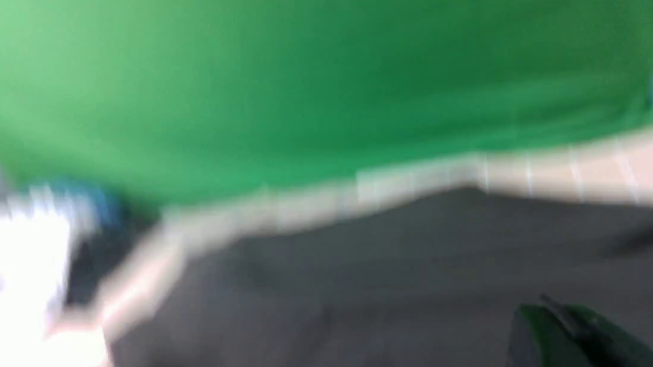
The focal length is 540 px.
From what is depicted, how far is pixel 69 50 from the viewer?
0.641m

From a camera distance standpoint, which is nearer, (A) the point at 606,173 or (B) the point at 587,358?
(B) the point at 587,358

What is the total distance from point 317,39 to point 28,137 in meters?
0.415

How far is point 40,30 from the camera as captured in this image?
630 mm

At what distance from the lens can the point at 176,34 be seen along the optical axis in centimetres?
61.3

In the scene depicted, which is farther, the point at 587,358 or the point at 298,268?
the point at 298,268

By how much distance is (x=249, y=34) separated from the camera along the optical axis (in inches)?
23.61

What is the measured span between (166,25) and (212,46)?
5.4 centimetres

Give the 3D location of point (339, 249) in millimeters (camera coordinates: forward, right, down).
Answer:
(519, 12, 64)

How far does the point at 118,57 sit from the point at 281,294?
346 mm

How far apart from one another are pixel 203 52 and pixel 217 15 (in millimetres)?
47

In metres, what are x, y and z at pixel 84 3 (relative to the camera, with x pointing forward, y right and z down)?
(0.603, -0.262, -0.195)

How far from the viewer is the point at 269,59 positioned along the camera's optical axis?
614 millimetres

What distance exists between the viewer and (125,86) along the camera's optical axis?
2.159 ft

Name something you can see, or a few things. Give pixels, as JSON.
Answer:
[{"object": "shirt", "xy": [378, 302]}]

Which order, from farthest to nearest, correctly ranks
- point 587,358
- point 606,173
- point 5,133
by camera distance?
1. point 5,133
2. point 606,173
3. point 587,358

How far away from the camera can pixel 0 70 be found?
0.667 metres

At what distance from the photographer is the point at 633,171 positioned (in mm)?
494
